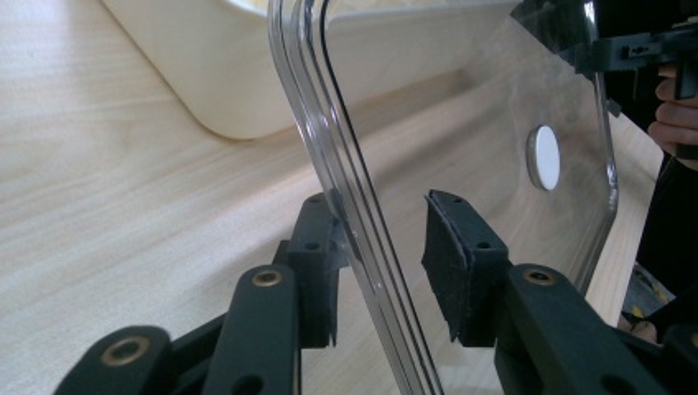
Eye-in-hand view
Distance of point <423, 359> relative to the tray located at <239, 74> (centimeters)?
12.8 cm

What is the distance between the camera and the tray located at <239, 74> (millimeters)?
150 mm

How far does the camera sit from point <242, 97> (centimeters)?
16.2 cm

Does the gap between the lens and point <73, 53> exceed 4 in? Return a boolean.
true

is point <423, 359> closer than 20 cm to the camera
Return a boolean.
true

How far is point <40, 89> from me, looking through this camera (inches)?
6.4 in

